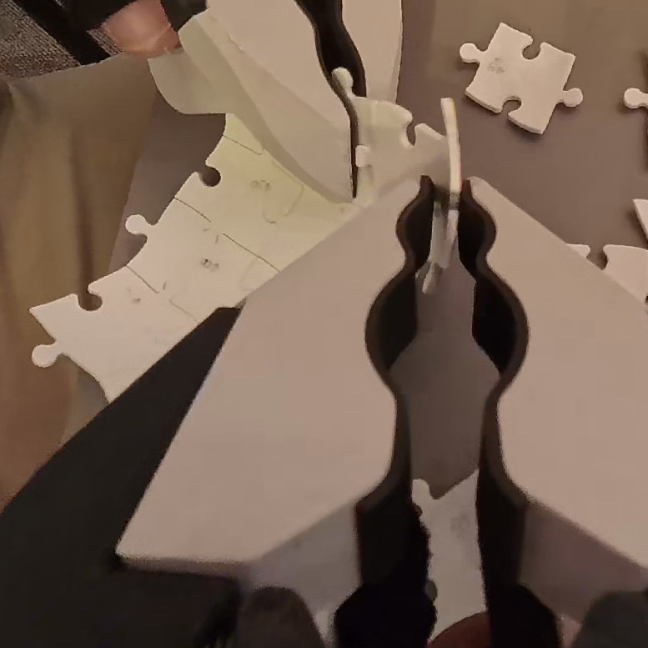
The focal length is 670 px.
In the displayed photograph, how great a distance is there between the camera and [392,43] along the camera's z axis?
6.73 inches

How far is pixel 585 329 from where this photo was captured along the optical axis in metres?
0.087

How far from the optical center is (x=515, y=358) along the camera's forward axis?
0.292ft

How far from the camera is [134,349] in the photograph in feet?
0.620

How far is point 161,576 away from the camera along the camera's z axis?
6.9cm

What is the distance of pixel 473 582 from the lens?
15.4 centimetres

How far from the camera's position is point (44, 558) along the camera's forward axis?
0.072 metres

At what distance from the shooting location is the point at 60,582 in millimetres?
70
